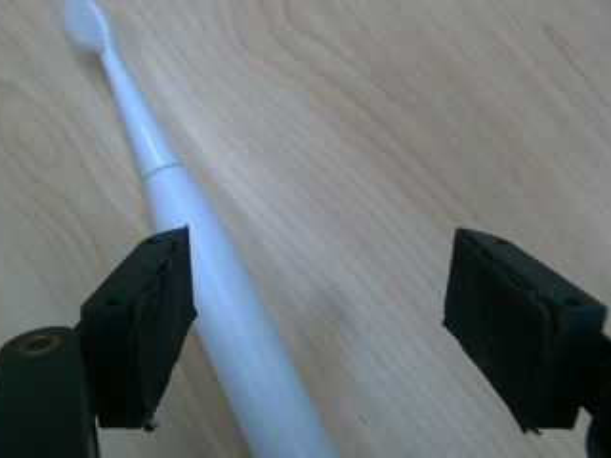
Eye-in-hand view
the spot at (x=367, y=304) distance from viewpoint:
0.165 m
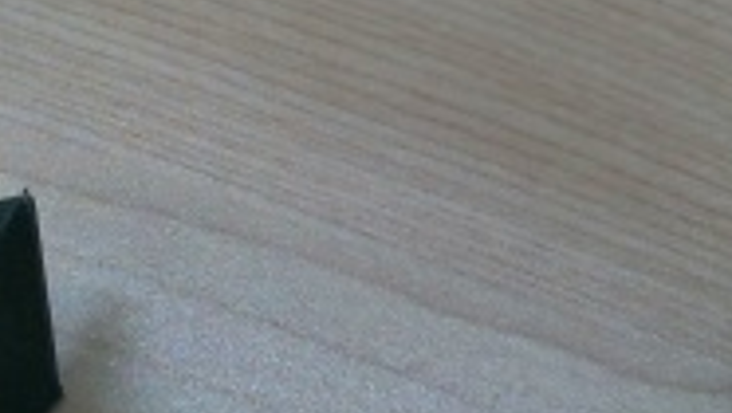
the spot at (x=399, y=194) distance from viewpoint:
0.107 m
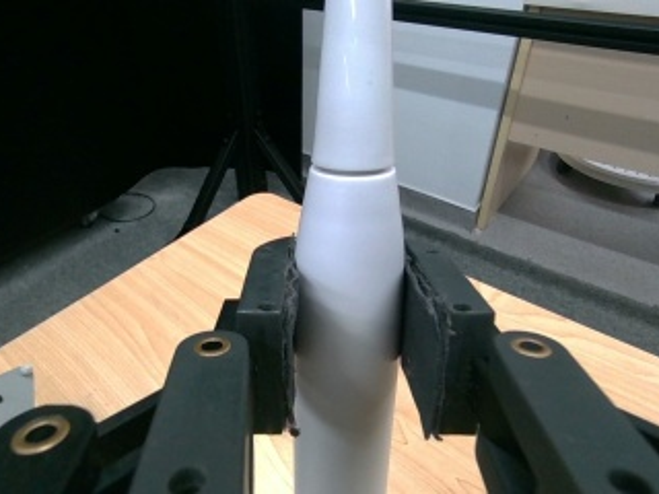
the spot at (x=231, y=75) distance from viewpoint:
1.283 m
